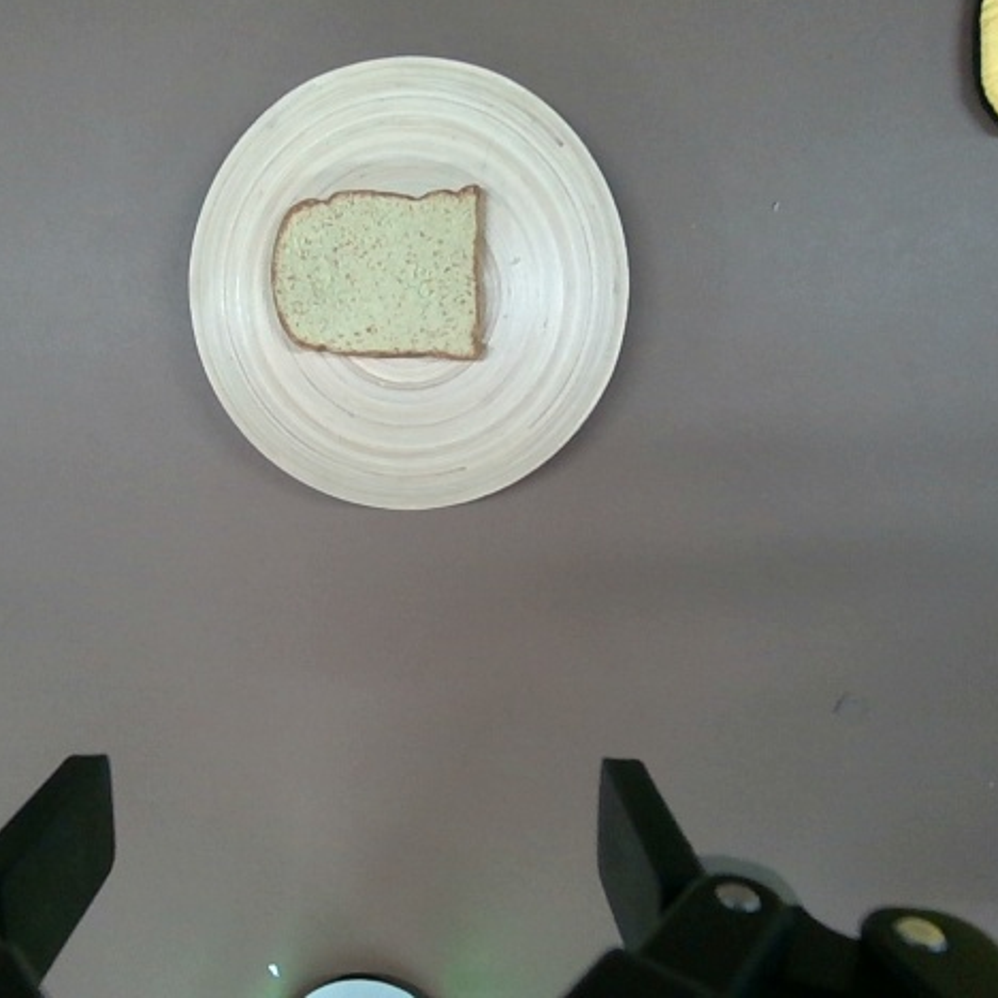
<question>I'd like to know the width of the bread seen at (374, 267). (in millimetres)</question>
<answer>The bread seen at (374, 267): about 144 millimeters.</answer>
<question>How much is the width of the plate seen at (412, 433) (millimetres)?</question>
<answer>Something like 301 millimeters.</answer>
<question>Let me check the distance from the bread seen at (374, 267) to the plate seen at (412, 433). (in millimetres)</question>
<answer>About 120 millimeters apart.</answer>
